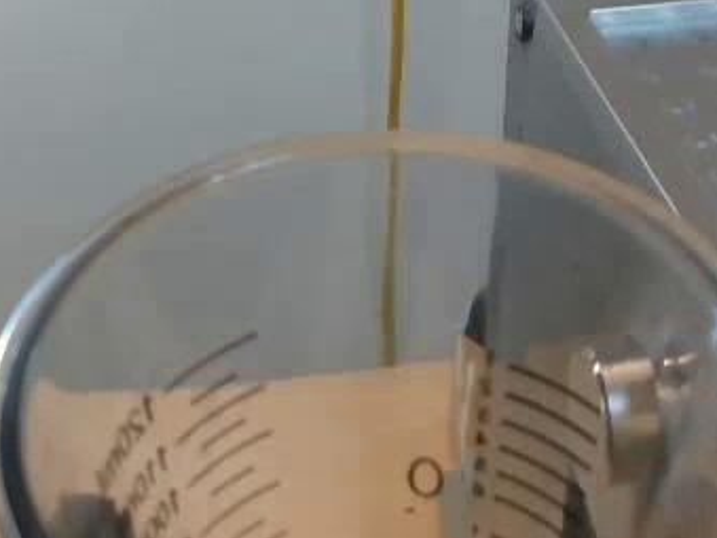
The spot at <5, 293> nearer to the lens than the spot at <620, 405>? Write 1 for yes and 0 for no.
0

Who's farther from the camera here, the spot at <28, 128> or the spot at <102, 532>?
spot at <28, 128>

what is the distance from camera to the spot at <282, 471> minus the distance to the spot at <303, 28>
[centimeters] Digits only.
-102.9

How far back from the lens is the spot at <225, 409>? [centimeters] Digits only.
11.7

